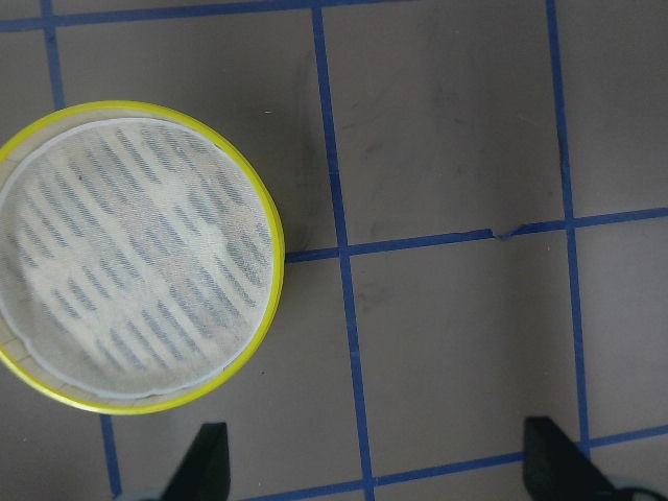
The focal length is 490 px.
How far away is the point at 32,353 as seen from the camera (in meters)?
0.36

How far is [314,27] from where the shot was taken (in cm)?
46.0

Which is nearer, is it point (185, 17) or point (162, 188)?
point (162, 188)

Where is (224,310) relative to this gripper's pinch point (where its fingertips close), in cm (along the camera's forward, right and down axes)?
(22.2, -9.9, -1.0)

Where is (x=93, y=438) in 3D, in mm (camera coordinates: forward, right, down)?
(461, -231, 180)

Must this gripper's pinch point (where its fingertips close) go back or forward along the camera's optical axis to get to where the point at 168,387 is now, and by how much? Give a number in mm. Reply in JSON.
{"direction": "forward", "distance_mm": 216}

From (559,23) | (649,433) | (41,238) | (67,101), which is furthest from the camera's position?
(649,433)

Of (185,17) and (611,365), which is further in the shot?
(611,365)

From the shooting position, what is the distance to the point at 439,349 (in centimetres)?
49.4

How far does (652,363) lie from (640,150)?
9.02 inches

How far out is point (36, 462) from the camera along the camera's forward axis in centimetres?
45.6

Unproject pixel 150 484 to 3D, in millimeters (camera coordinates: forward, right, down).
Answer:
(470, -180, 228)

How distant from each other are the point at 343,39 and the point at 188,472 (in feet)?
1.42

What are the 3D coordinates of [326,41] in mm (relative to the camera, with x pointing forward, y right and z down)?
(462, -10, -199)

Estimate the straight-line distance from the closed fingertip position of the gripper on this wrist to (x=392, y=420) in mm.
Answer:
355

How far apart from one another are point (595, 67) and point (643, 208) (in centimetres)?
15.5

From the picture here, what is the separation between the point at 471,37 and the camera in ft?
1.57

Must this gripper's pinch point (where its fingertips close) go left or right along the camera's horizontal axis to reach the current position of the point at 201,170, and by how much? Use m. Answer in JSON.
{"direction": "left", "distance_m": 0.115}

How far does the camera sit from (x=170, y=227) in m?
0.37

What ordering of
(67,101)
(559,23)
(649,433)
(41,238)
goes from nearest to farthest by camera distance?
(41,238) < (67,101) < (559,23) < (649,433)

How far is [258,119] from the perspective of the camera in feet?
1.51

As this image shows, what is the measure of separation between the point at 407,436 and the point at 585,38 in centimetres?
44.5

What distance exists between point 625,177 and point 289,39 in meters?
0.37

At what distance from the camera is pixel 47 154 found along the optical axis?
35.6cm

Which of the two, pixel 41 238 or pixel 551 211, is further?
pixel 551 211

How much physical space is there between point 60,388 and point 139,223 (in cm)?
13.1

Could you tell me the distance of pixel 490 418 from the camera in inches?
19.89
